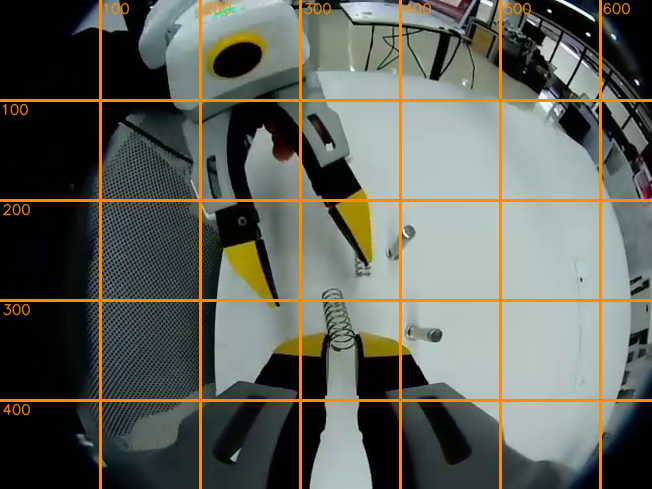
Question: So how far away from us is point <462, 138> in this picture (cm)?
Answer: around 29.7 centimetres

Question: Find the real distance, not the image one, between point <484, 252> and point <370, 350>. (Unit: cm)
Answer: around 22.0 centimetres

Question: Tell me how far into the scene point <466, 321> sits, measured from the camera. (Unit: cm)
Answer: around 19.4 centimetres

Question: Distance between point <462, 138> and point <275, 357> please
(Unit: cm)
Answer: around 40.1 centimetres

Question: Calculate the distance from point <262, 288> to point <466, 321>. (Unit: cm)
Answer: around 20.9 centimetres

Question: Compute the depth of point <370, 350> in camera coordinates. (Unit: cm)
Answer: around 8.8 centimetres

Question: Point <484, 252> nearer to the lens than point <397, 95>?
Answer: yes

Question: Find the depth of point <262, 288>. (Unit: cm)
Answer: around 12.7 centimetres

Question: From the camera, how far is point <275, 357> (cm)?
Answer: around 8.0 centimetres

